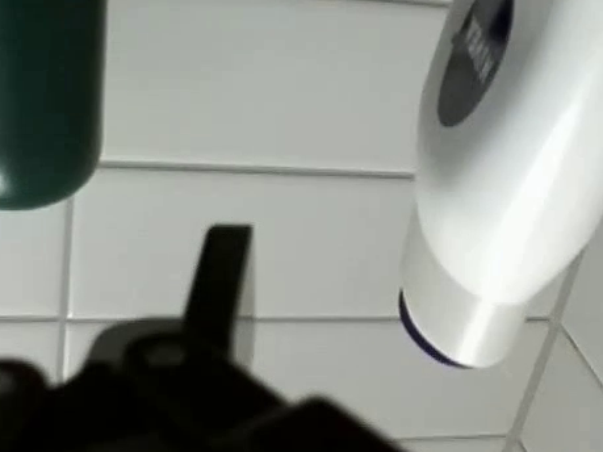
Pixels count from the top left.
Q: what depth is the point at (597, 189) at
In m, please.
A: 0.198 m
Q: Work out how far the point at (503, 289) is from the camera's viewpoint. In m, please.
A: 0.213 m
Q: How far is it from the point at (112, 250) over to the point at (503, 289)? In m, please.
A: 0.200 m
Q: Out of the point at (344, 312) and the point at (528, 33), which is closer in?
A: the point at (528, 33)
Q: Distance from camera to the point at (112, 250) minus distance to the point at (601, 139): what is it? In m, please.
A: 0.185 m
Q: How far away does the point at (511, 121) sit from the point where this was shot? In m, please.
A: 0.194 m
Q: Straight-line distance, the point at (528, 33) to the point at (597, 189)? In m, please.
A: 0.036 m
